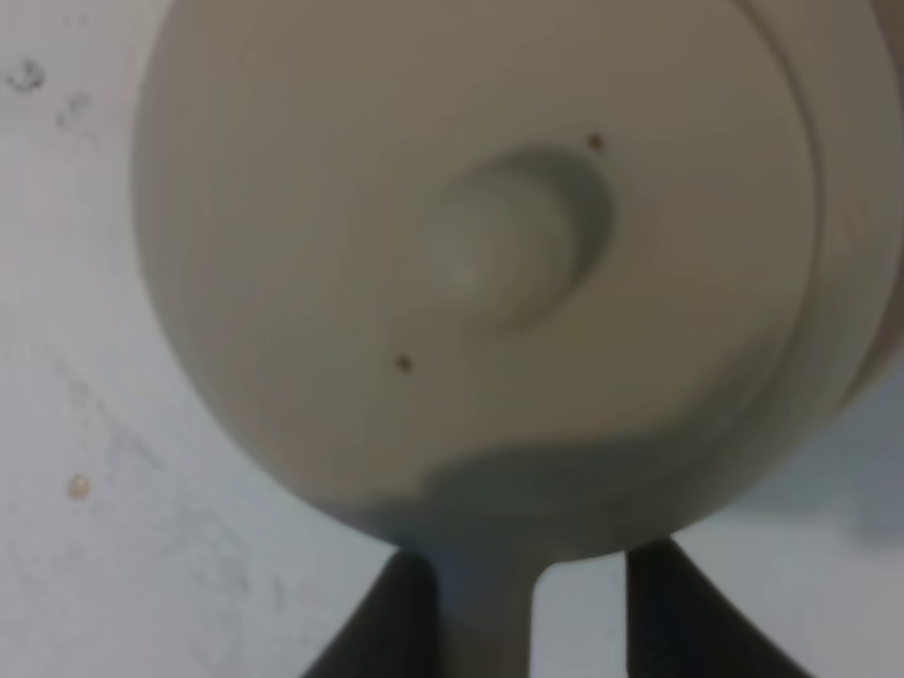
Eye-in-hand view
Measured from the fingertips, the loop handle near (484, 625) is 1.4 centimeters away.
